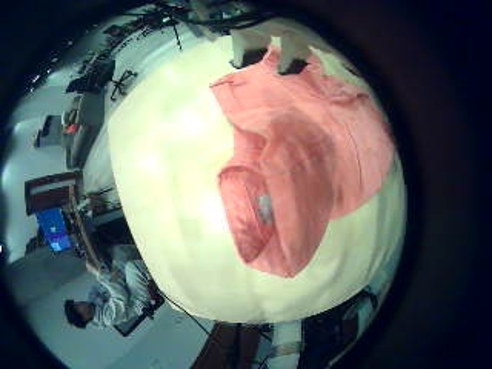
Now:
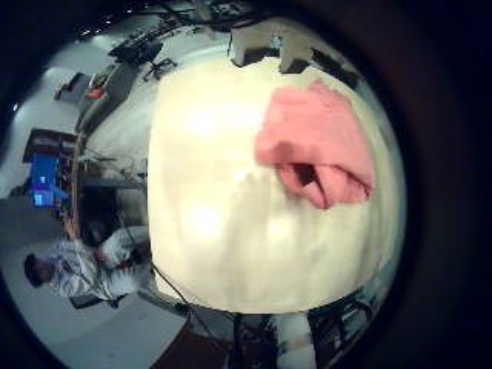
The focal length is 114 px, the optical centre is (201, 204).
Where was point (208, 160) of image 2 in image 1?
[166, 220]
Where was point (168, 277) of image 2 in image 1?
[175, 301]
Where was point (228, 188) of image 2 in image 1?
[189, 244]
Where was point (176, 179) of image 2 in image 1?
[150, 236]
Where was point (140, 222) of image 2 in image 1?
hidden
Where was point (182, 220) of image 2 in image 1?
[167, 266]
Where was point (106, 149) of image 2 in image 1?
[103, 177]
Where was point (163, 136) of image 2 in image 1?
[127, 195]
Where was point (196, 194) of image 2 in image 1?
[168, 248]
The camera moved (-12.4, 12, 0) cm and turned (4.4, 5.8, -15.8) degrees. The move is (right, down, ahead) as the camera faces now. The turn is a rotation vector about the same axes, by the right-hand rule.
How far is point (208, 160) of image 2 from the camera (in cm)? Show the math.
In image 1: (166, 220)
Lens distortion: small
Corrected for the turn = (166, 220) rotated by (-4.4, -5.8, 15.8) degrees = (148, 217)
Disparity in x = 148 - 208 = -60 px
Pixels from centre = 148 - 201 = -53 px
Depth = (focal length * move right - pixels from centre * move ahead) / disparity = (114 * (-12.4) - (-53) * 0) / (-60) = (-1413.6 - 0) / (-60) = -1413.6 / (-60) = 23.6 cm
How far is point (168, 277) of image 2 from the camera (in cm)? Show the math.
In image 1: (175, 301)
Lens distortion: too large to triangulate
Depth by eye ≈ 28.7 cm
